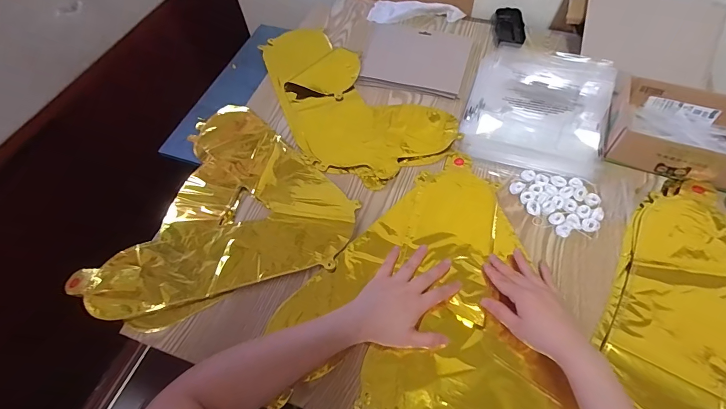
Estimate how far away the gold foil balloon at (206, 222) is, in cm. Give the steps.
Edge pixels: (260, 117), (94, 317)
Physical size ≈ 39.1 cm
Apparent size = √((260 - 94)² + (317 - 117)²) = 260 px
Focal length ≈ 370 px
Depth = focal length · physical size / apparent size = 370 · 39.1 / 260 = 55.6 cm
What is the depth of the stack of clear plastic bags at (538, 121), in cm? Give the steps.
Edge pixels: (469, 96), (602, 122)
Physical size ≈ 23.3 cm
Apparent size = √((602 - 469)² + (122 - 96)²) = 136 px
Depth = focal length · physical size / apparent size = 370 · 23.3 / 136 = 63.4 cm
